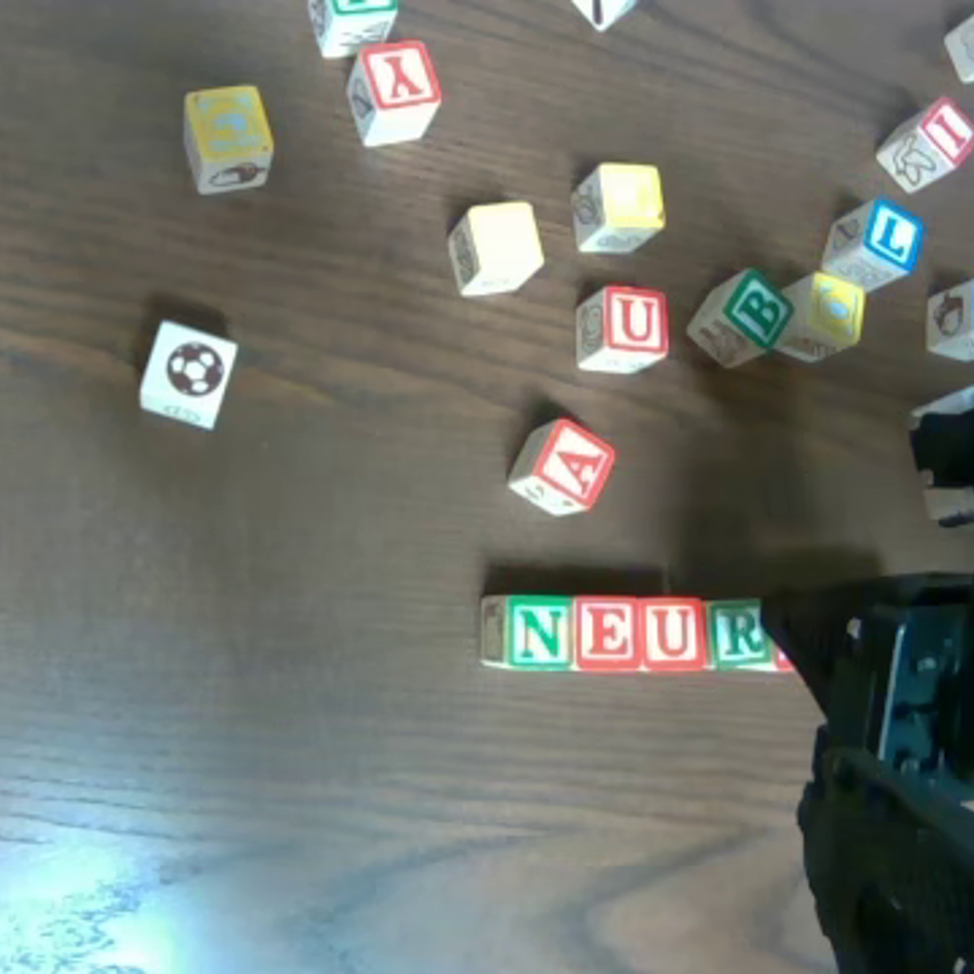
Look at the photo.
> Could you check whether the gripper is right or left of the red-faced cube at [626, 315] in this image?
Left.
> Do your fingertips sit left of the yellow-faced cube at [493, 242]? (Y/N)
Y.
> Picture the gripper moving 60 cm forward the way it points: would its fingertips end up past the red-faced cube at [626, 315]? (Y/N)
Y.
